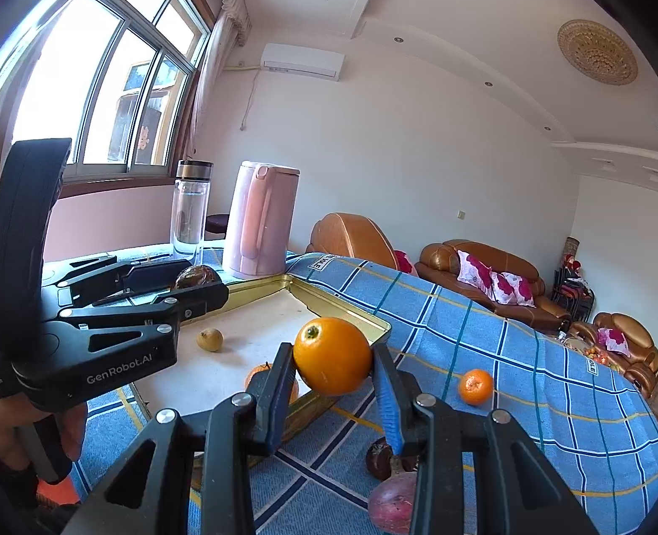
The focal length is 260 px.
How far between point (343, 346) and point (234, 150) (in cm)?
264.2

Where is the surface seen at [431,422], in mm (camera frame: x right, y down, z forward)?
(31, 46, 63)

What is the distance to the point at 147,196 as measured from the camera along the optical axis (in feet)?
4.657

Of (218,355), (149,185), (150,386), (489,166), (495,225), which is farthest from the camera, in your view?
(495,225)

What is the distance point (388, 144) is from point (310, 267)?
7.667 feet

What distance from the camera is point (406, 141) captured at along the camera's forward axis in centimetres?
239.5

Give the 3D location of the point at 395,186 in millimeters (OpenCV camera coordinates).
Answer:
(682, -848, 2532)

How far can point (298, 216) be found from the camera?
2.534 m

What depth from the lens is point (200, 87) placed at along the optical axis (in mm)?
1620

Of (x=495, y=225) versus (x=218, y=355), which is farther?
(x=495, y=225)

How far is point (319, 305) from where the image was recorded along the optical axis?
1.272 ft

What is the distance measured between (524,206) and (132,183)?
13.684 feet

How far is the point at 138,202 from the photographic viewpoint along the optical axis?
1.340 meters

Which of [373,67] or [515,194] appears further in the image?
[515,194]

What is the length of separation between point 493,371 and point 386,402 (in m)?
0.353

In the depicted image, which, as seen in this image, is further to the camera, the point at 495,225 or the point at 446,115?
the point at 495,225

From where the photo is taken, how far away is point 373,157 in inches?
95.35

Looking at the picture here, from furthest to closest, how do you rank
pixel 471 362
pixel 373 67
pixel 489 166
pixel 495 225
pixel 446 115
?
pixel 495 225 → pixel 489 166 → pixel 446 115 → pixel 373 67 → pixel 471 362

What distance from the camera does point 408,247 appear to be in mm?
2730

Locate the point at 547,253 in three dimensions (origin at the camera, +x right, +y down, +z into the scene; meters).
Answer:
(3.329, -0.284, 2.904)

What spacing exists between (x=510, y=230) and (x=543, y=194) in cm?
93.0

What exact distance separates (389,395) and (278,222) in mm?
436

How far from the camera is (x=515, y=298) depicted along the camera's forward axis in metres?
2.180
